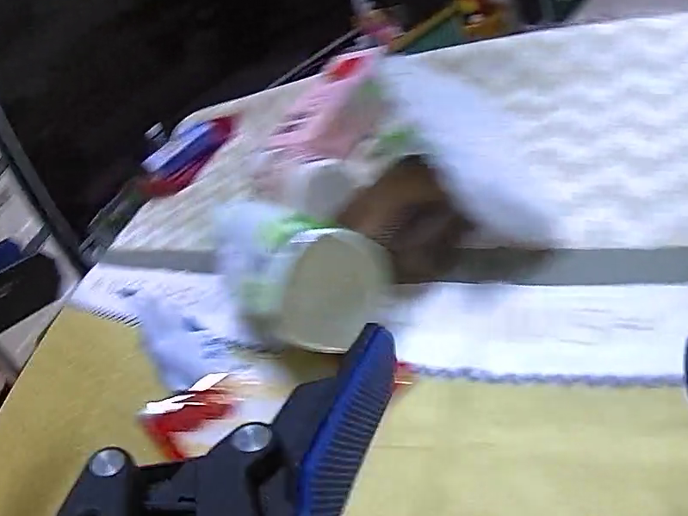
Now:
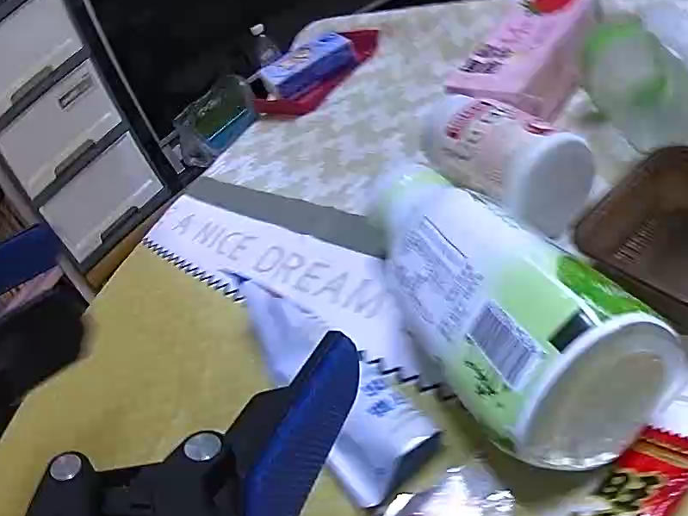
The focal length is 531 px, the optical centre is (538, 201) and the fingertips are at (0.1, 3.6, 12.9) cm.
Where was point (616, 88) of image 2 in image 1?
[386, 126]
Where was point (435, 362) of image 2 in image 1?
[257, 331]
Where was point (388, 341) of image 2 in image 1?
[231, 326]
